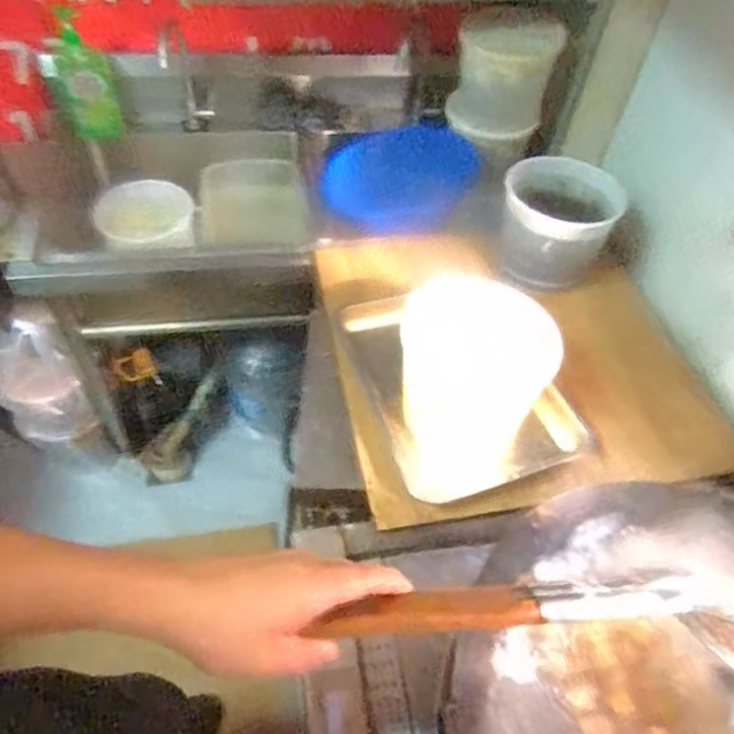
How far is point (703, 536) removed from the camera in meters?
0.689

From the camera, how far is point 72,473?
1661mm

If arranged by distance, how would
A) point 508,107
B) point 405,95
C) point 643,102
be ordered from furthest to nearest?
point 405,95 > point 508,107 > point 643,102

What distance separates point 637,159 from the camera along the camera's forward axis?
1181mm

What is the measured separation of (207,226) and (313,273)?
506 millimetres

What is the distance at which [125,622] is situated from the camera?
1.285ft

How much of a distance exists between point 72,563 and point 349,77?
1314 mm

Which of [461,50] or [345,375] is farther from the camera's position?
[461,50]

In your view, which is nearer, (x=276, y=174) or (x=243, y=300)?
(x=243, y=300)

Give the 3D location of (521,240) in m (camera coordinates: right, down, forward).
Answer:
(0.272, -0.222, 1.061)

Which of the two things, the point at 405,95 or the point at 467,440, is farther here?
the point at 405,95

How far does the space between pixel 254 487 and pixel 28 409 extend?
621 millimetres

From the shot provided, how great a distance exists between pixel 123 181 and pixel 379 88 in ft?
2.208

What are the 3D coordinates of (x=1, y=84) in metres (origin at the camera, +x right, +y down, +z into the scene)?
(-0.819, -0.633, 1.350)

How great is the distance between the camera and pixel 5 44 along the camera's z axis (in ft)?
4.236

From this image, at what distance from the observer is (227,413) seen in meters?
1.676

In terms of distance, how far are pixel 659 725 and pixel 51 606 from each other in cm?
59.3

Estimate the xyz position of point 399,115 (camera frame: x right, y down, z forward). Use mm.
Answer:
(81, -616, 1474)

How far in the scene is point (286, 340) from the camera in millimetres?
1560

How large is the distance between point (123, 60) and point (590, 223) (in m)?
1.067

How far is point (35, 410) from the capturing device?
57.35 inches

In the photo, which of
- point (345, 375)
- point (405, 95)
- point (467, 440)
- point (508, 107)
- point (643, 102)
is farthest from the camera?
point (405, 95)

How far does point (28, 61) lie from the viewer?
1315 millimetres
